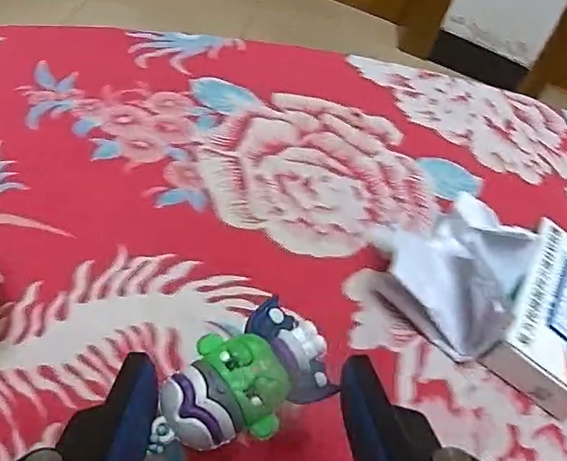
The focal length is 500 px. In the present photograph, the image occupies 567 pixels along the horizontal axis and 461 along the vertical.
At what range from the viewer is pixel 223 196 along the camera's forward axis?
21.1 centimetres

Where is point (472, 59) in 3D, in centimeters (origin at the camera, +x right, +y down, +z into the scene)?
(64.7, -57.8, 155.3)

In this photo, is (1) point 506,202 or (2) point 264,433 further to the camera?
(1) point 506,202

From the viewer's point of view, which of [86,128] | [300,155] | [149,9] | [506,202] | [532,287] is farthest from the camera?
[149,9]

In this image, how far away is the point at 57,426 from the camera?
0.441 ft

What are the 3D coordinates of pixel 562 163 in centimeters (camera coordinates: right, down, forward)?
(19.7, -4.7, 31.2)

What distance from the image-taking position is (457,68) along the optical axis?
5.208 ft

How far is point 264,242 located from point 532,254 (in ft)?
0.386

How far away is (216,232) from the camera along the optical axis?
0.198 metres

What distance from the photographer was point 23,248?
17.0cm

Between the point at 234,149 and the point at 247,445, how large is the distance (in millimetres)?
135

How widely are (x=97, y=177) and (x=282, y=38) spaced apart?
135.9 centimetres

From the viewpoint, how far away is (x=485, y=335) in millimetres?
177

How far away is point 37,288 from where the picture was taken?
161 mm

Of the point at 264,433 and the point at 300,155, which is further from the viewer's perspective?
the point at 300,155

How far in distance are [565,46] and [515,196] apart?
5.128 feet

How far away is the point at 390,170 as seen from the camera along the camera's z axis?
9.89 inches

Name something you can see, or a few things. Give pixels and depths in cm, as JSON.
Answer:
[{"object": "red floral tablecloth", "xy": [301, 155], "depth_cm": 24.0}, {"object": "white medicine box", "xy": [558, 323], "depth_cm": 18.7}, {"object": "crumpled white paper", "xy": [456, 278], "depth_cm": 18.7}]
